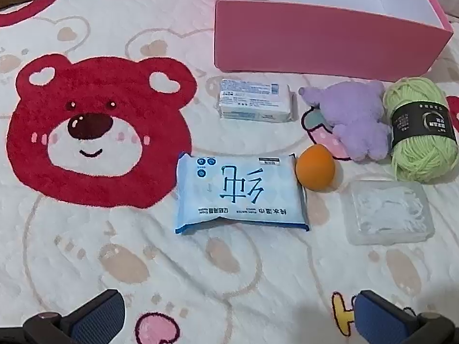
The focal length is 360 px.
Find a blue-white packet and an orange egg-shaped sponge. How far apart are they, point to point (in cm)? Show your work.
Blue-white packet: at (252, 189), depth: about 34.6 cm
Orange egg-shaped sponge: at (316, 168), depth: about 35.2 cm
Difference across the image: about 6.9 cm
Depth difference = 35.2 - 34.6 = 0.6 cm
Distance = sqrt(difference across the image^2 + depth difference^2) = sqrt(6.9^2 + 0.6^2) = 6.9 cm
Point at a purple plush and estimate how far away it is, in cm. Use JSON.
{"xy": [351, 107], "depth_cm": 37.4}
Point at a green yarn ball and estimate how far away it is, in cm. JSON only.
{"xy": [420, 159], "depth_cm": 34.8}
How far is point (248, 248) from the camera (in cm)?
34.2
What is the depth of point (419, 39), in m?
0.352
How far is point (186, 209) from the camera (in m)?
0.334
